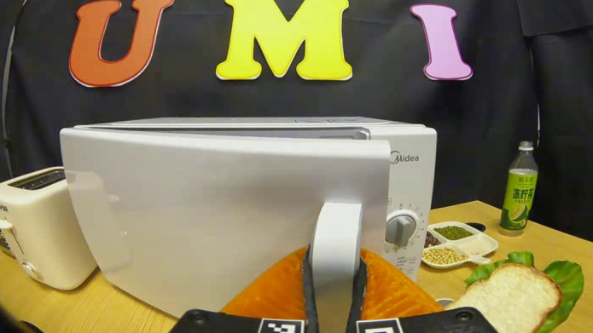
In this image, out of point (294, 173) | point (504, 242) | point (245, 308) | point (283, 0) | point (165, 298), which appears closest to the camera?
point (245, 308)

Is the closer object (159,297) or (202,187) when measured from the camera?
(202,187)

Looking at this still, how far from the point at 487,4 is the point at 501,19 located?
84 millimetres

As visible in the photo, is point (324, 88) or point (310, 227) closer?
point (310, 227)

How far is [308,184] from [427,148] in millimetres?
176

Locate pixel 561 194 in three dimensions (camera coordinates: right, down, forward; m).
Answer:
(0.918, 0.165, 0.621)

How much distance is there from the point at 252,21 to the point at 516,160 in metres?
0.748

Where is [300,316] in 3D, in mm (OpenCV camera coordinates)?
(-1, 58, 79)

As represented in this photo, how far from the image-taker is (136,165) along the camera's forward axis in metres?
0.154

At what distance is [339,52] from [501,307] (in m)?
0.724

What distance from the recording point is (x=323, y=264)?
0.112m

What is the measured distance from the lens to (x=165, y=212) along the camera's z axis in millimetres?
157

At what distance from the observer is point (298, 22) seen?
0.653 meters

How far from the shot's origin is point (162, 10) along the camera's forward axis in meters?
0.570

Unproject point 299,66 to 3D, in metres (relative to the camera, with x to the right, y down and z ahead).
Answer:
(0.004, -0.296, 0.673)

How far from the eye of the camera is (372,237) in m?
0.137

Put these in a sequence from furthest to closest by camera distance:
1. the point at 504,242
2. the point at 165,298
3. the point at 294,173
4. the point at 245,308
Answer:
the point at 504,242, the point at 165,298, the point at 294,173, the point at 245,308

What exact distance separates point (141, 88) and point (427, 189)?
69.3cm

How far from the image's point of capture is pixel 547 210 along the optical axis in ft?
2.215

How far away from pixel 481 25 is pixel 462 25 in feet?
0.313

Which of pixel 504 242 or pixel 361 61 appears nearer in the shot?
pixel 504 242

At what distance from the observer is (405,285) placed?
0.093 m

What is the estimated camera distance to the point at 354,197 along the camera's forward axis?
0.134 meters
